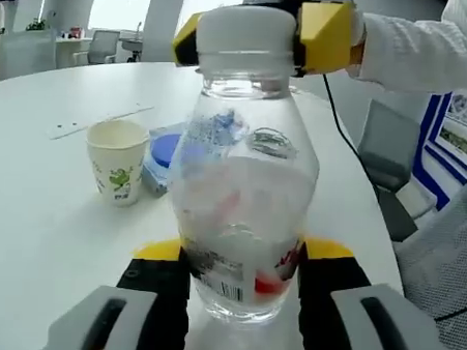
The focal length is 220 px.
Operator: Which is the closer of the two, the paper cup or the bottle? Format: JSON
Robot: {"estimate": "bottle"}
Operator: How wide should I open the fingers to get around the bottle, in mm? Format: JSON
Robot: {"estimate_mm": 50}
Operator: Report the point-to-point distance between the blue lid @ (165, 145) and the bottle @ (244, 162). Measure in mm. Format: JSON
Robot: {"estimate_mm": 312}
